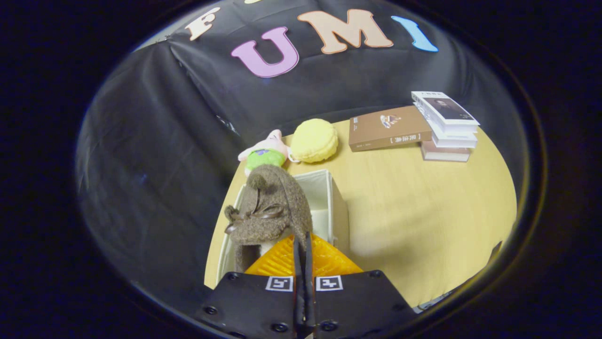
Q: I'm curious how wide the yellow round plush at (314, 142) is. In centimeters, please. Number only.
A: 14.6
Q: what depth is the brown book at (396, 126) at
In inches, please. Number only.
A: 15.7
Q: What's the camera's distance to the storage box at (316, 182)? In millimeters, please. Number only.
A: 276
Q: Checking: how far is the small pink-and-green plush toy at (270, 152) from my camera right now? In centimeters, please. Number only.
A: 51.2
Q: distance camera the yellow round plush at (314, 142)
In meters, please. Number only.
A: 0.447
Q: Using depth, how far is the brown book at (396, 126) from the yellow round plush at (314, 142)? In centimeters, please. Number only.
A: 27.0
